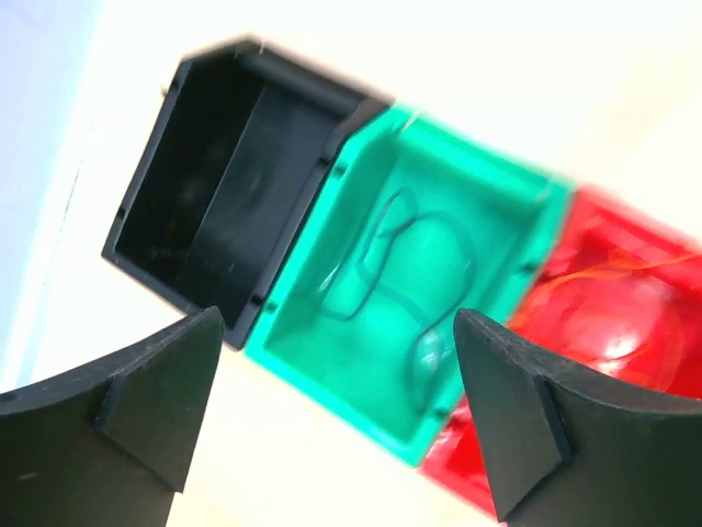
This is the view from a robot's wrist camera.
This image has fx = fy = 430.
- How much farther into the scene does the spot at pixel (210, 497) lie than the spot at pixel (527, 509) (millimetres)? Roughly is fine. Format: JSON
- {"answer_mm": 268}
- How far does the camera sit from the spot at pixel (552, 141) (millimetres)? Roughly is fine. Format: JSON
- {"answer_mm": 281}
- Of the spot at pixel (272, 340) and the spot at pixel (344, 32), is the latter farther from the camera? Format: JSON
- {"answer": true}
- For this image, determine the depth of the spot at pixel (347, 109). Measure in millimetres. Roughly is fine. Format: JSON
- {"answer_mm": 271}
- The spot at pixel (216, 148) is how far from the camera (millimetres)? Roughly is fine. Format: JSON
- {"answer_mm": 319}
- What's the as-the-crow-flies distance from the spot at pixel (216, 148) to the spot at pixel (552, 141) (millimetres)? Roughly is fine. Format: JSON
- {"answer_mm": 236}
